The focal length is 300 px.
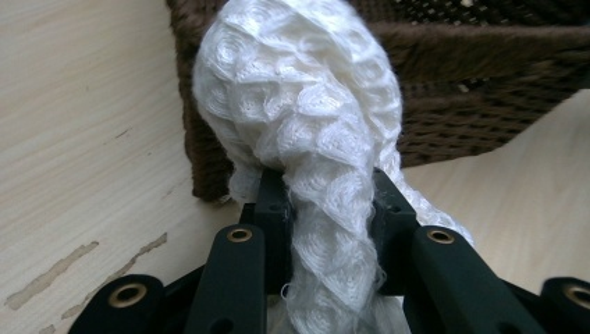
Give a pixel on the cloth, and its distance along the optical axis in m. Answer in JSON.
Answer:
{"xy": [306, 139], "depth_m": 0.075}

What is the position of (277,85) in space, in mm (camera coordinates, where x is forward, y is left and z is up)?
(77, 4, 21)

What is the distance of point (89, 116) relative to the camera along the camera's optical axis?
21.5cm

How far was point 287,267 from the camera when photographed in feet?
0.25

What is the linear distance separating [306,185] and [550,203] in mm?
268

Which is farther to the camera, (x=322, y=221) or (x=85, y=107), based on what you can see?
(x=85, y=107)

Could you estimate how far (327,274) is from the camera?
7.0 centimetres

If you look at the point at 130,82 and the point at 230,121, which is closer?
the point at 230,121

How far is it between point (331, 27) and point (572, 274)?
0.26 m

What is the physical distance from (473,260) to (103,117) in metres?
0.24

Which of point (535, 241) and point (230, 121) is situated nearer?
point (230, 121)

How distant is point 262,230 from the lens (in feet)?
0.23

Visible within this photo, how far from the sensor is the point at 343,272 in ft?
0.23

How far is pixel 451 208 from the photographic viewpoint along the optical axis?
0.23 m

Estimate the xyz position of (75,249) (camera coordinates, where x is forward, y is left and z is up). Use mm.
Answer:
(168, 123, -46)

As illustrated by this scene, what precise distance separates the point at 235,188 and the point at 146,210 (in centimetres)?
11.3

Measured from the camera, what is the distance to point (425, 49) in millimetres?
124

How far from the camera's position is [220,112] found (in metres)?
0.08
